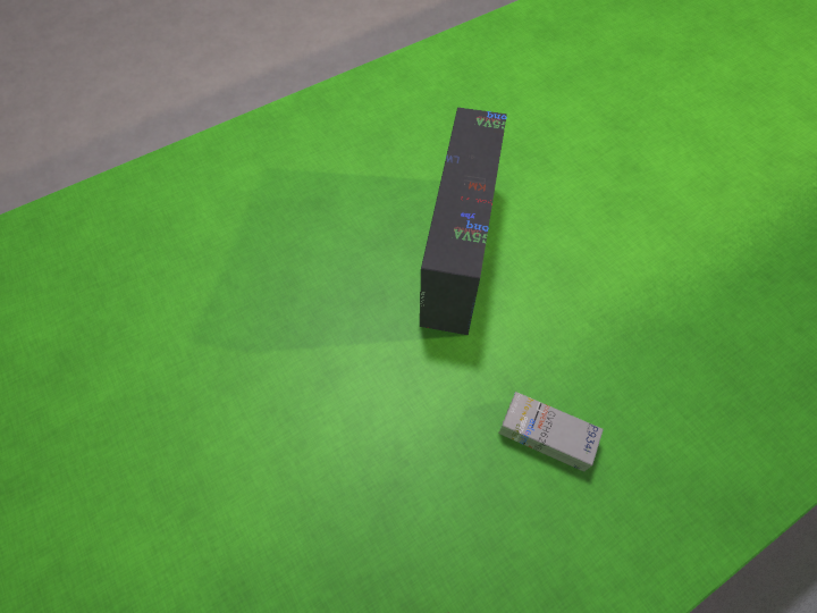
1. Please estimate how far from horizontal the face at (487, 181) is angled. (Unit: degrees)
0°
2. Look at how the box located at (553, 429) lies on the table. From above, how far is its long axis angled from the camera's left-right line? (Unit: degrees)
25°
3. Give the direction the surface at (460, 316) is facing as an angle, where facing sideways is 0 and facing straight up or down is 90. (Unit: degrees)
0°
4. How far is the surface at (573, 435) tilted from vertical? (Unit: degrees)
90°
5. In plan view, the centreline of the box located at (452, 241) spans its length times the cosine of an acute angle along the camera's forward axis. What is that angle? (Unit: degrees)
12°
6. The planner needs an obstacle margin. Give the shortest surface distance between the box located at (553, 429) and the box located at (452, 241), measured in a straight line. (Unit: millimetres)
82 millimetres
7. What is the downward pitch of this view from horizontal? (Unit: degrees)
62°
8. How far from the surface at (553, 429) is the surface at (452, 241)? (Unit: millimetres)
198 millimetres
